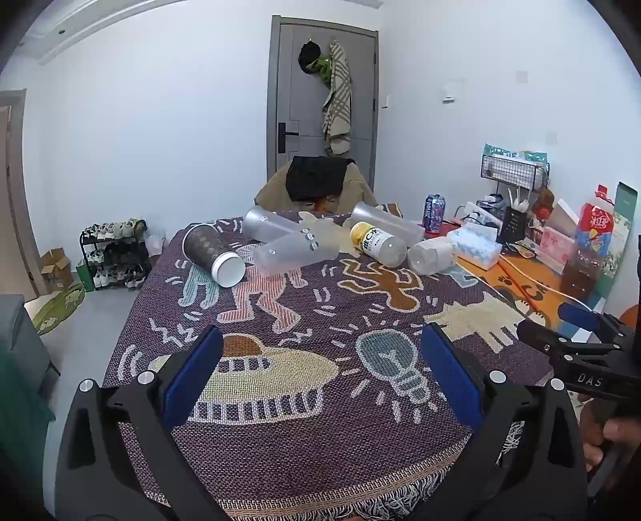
How far is the brown cup from where the picture was taken (inches)? Format: JSON -> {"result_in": 15.8}
